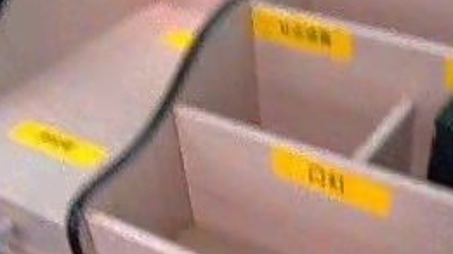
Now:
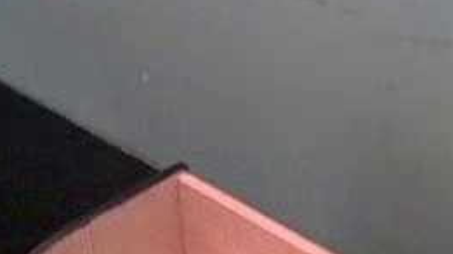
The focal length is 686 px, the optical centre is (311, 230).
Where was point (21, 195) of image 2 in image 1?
out of view
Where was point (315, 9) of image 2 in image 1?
out of view
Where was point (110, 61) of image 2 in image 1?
out of view
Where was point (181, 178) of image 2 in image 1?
out of view
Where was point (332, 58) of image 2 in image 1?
out of view
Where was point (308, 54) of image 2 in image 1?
out of view
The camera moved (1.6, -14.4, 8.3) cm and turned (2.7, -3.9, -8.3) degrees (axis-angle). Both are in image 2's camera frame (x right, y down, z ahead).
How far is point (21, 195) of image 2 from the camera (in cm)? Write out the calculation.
Same point in image 1: out of view, so can't triangulate
Estimated depth ~ 51.2 cm
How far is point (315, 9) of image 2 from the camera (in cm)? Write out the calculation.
Same point in image 1: out of view, so can't triangulate
Estimated depth ~ 36.9 cm
